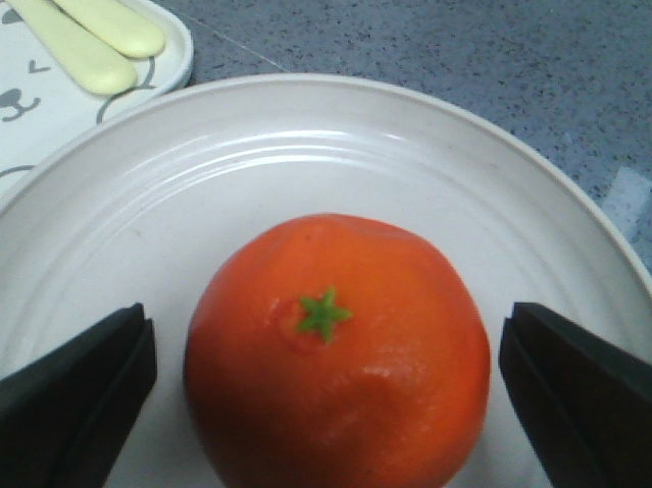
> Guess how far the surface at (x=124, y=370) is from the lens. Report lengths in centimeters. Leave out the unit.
8.9
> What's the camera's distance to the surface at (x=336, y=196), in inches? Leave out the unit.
6.9
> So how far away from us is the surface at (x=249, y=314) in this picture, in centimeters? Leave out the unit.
10.0
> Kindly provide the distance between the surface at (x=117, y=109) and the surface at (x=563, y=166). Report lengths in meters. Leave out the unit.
0.176
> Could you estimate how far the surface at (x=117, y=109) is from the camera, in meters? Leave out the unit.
0.194
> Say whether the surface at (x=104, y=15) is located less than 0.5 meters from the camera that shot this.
yes
